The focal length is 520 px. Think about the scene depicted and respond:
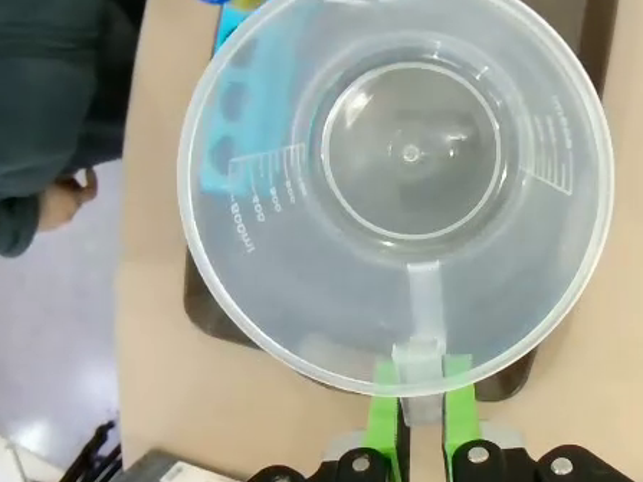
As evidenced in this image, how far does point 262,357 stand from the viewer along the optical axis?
0.461 metres

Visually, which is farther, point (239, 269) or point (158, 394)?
point (158, 394)

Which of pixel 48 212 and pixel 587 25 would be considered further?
pixel 48 212

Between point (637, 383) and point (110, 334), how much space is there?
1.583 metres

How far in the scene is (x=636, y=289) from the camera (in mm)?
368

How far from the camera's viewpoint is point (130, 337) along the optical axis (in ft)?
1.613

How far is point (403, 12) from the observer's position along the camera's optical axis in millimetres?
122

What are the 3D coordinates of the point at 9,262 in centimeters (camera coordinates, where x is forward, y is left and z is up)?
(168.5, 115.1, -7.1)

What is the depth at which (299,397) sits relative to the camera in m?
0.460

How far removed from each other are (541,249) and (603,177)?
1.48 inches

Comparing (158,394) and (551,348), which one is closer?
(551,348)

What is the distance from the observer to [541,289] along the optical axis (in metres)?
0.120

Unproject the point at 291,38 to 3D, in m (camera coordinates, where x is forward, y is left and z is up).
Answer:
(0.118, 0.008, 0.048)

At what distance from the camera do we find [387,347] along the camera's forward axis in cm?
13.9

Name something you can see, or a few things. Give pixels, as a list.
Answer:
- beaker (397, 174)

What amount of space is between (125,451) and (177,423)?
0.094 metres

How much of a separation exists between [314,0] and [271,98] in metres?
0.034

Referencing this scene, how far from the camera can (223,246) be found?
0.127m
